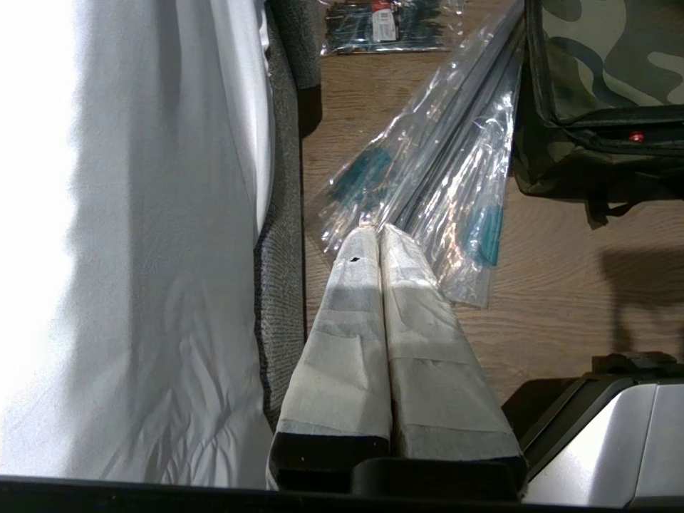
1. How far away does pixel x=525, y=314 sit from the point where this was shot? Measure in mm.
Around 674mm.
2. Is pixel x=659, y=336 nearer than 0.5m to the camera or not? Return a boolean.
False
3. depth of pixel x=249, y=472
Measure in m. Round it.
0.27m from the camera.
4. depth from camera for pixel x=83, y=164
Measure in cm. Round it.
It's about 15cm away.
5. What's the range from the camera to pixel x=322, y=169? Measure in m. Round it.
Its depth is about 0.73m.
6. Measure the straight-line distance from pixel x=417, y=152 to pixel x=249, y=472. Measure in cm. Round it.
approx 50cm
